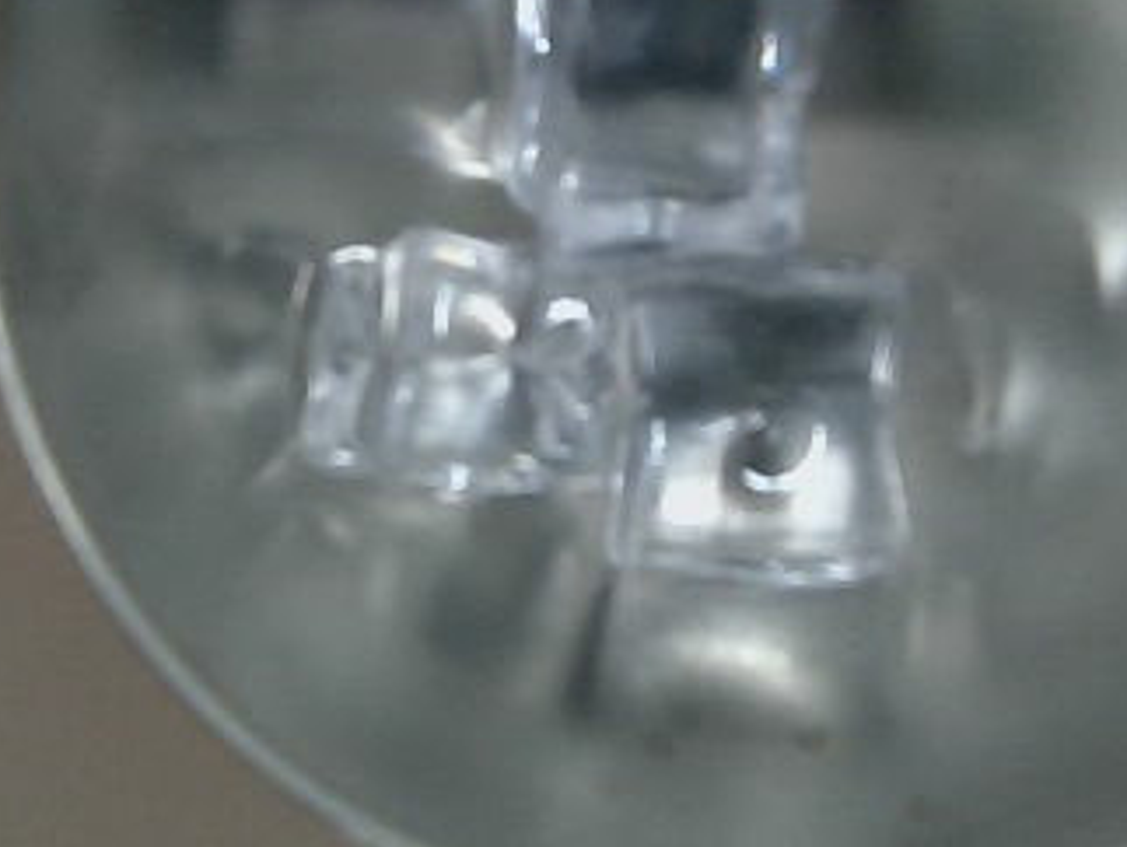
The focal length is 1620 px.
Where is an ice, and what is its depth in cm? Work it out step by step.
Pixel: (754, 463)
Opposite edges: (615, 415), (892, 426)
Size in the image = sqrt((892 - 615)^2 + (426 - 415)^2) = 277 px
Real size: about 1.8 cm
Depth = focal length * real size / size in the image = 1620 * 1.8 / 277 = 10.5 cm
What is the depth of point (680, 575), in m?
0.098
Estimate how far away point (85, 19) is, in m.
0.104
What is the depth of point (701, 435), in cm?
9.9
